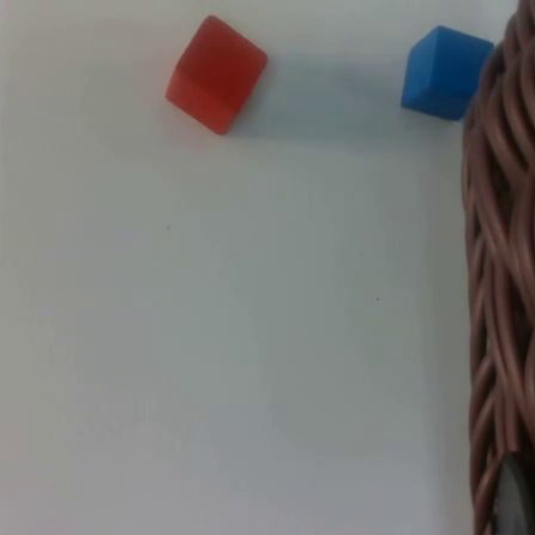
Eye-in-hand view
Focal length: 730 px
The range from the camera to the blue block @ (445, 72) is 325 millimetres.
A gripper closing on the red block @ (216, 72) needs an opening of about 30 millimetres.
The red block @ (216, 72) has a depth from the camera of 290 millimetres.
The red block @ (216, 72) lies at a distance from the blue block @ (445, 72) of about 104 millimetres.
